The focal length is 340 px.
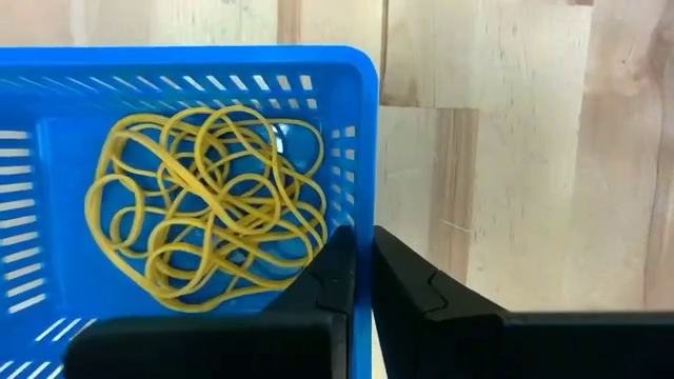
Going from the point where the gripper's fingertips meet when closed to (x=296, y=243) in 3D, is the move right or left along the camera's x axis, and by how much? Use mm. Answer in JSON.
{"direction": "left", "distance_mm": 28}

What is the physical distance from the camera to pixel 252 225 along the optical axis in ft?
0.483

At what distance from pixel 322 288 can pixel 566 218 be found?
0.446 feet

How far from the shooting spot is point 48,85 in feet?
0.363

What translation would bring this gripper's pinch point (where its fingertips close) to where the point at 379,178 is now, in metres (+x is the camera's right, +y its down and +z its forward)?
(0.008, -0.023, 0.042)

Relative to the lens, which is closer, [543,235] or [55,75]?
[55,75]

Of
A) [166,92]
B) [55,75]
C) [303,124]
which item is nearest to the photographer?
[55,75]

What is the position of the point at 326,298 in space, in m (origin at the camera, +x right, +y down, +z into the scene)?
(-0.002, 0.020, 0.064)

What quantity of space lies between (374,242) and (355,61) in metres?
0.047

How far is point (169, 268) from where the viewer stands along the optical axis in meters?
0.151

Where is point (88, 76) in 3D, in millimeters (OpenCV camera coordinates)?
(-73, -33, 101)

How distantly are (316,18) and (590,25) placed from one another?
11.5 centimetres

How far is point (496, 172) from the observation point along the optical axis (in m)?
0.150

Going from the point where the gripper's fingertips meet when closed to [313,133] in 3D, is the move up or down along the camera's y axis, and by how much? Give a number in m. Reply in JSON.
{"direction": "up", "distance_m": 0.042}

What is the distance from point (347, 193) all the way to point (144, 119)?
0.090 m

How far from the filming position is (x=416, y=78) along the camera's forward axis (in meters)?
0.146

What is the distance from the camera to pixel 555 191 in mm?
151

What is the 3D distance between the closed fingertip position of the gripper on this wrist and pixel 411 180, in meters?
0.052

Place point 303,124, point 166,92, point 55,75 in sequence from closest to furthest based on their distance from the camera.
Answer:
point 55,75
point 166,92
point 303,124

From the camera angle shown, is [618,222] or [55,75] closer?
[55,75]

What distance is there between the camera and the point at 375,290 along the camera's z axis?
90 mm

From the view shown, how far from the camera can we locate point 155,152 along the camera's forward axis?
13.9cm

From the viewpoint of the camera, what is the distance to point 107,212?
152 mm

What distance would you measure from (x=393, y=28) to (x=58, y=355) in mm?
197

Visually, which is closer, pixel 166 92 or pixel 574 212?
pixel 166 92

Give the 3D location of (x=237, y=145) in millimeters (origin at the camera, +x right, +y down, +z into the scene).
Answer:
(-42, -18, 145)
